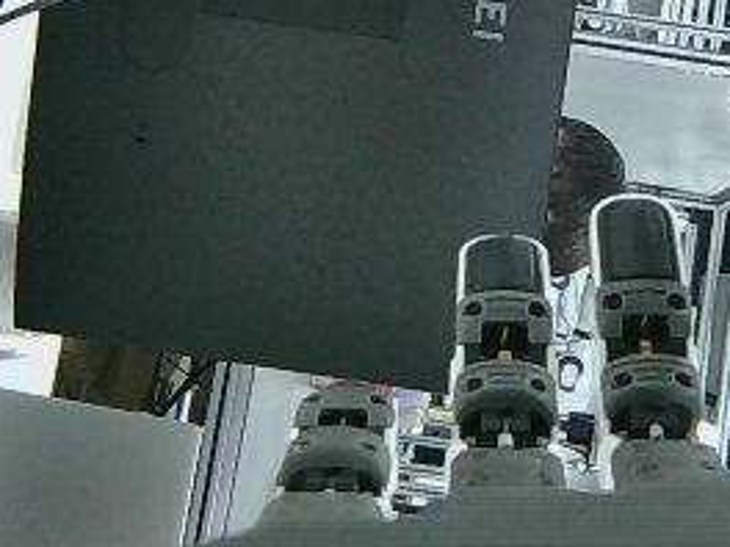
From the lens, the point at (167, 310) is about 79.5 centimeters away.
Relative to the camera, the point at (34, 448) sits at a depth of 89.5 centimeters.
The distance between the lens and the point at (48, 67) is 78.3 centimeters.
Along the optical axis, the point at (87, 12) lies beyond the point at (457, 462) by 57.1 centimeters.
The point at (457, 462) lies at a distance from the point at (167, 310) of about 60.8 centimeters.
